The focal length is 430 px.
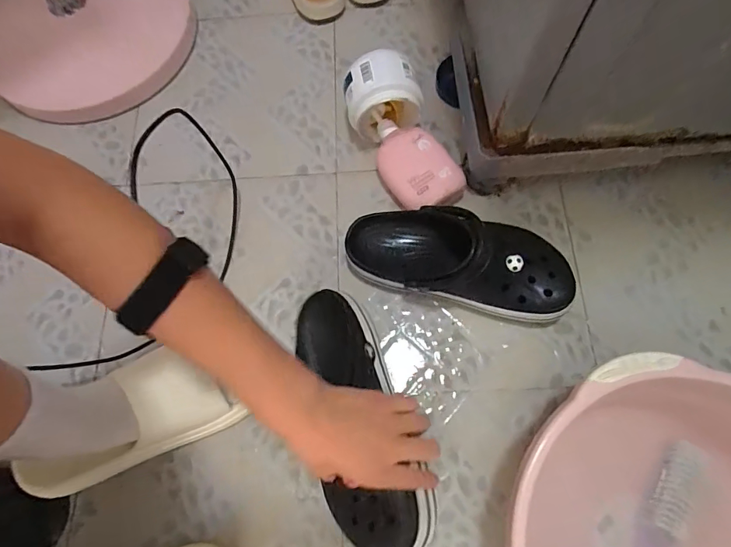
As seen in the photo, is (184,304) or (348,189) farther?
(348,189)

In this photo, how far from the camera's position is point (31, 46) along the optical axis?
2.741 ft

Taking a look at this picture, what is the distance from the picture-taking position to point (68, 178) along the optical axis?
9.85 inches

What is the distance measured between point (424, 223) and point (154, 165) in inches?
15.50

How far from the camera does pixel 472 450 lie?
19.39 inches

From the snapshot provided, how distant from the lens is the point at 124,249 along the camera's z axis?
25.5 centimetres

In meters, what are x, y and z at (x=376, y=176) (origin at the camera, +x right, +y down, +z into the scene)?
(0.016, -0.134, 0.603)

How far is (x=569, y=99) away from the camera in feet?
1.440

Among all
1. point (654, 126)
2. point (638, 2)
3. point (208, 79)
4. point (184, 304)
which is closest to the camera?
point (184, 304)

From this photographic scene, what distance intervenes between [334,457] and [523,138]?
39.7 cm

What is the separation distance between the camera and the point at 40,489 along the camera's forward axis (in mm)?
450

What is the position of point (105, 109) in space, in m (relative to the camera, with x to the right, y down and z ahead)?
(-0.389, -0.246, 0.650)

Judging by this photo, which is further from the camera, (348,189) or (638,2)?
(348,189)

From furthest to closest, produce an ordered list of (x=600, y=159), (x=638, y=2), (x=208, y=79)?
(x=208, y=79)
(x=600, y=159)
(x=638, y=2)

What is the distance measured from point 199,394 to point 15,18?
81.4cm

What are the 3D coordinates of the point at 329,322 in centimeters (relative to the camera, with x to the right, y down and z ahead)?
(-4.1, 5.5, 49.1)

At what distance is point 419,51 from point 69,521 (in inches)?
30.56

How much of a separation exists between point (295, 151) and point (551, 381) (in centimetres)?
45.9

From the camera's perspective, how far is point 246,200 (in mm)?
610

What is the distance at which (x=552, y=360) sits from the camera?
51.6cm

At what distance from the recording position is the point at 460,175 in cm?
56.0

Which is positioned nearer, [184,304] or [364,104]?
[184,304]

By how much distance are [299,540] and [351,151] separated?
0.494 metres
